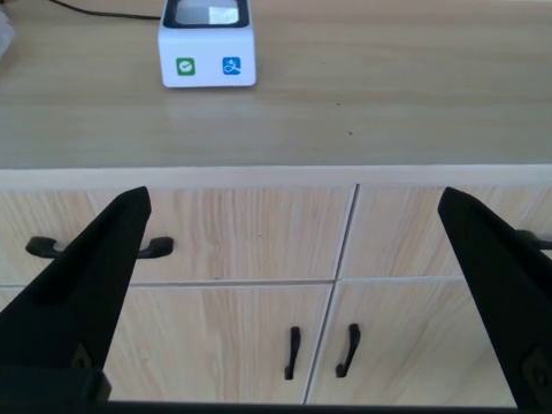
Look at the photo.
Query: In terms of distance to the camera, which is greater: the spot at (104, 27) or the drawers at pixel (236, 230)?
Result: That would be the spot at (104, 27).
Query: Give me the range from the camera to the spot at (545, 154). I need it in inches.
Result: The depth is 12.5 inches.
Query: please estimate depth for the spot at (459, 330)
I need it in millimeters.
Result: Approximately 479 millimeters.
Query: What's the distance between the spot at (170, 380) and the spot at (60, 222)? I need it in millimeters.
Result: The distance is about 324 millimeters.
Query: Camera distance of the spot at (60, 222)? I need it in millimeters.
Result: It's 320 millimeters away.
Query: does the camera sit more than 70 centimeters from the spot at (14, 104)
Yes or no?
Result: no
